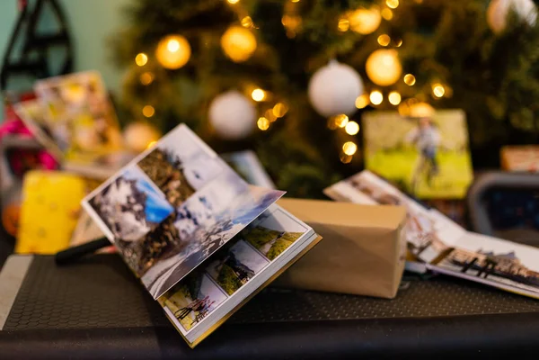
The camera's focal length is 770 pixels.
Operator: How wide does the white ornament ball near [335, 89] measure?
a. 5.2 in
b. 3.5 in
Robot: b. 3.5 in
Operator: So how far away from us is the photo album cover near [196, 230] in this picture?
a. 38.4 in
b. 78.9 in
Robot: a. 38.4 in
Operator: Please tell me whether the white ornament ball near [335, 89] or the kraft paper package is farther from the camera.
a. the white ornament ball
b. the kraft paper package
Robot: a. the white ornament ball
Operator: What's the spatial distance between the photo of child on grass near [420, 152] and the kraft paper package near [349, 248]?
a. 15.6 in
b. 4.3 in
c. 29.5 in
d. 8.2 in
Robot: a. 15.6 in
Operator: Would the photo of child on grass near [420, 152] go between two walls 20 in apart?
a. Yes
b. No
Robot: a. Yes
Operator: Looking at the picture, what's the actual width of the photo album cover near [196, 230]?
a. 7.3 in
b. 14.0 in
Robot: a. 7.3 in
